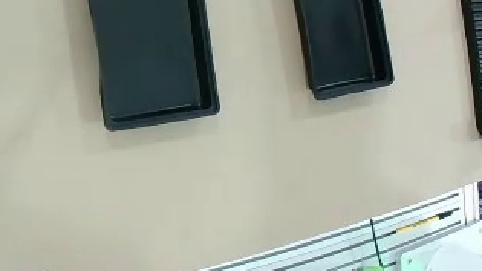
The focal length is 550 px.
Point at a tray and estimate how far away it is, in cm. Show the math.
Pixel: (147, 6)
Opposite edges: (97, 47), (209, 32)
Span in pixels = √((209 - 97)² + (47 - 32)²) = 113 px
Real span ≈ 13.2 cm
Depth = focal length × real span / span in pixels = 550 × 13.2 / 113 = 64.2 cm
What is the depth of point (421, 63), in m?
0.81
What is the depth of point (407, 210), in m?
0.96
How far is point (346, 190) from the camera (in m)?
0.75
